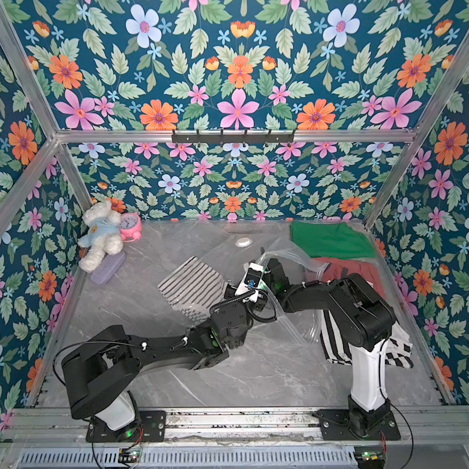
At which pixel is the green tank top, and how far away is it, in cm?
(322, 240), 115.8 cm
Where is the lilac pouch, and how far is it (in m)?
(110, 264), 1.045 m
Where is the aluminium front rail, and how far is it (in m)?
(61, 425), 0.767 m
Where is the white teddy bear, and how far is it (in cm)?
(102, 235), 107.8 cm
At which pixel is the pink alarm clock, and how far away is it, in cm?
(131, 224), 118.8 cm
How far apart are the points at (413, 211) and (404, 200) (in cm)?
7.1
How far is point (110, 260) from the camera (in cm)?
105.8
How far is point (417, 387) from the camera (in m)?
0.817
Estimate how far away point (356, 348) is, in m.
0.557
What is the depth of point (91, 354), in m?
0.462
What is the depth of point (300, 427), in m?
0.762
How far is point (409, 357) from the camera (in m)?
0.859
